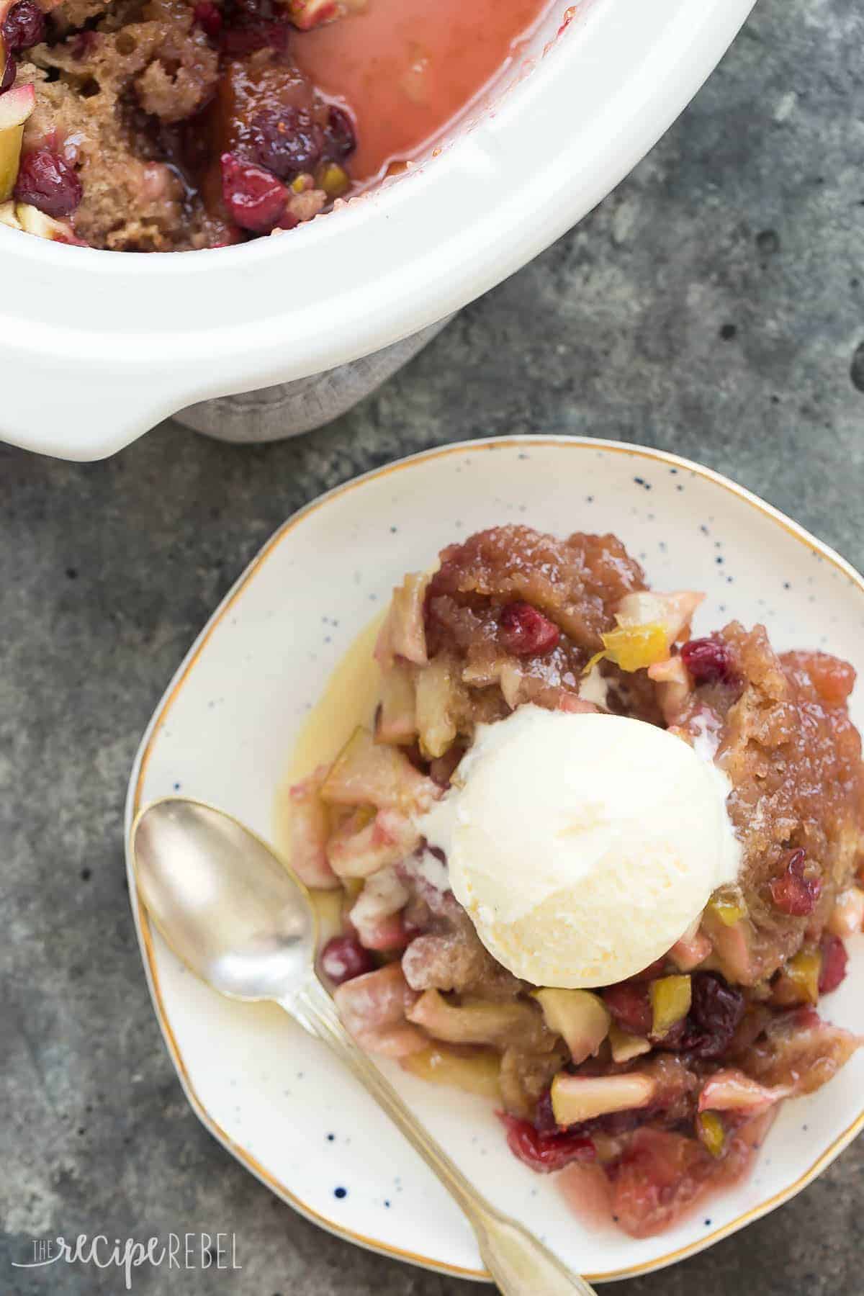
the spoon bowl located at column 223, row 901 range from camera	39.9 cm
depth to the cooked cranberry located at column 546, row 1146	39.2 cm
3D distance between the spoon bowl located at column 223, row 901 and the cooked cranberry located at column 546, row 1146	8.2 cm
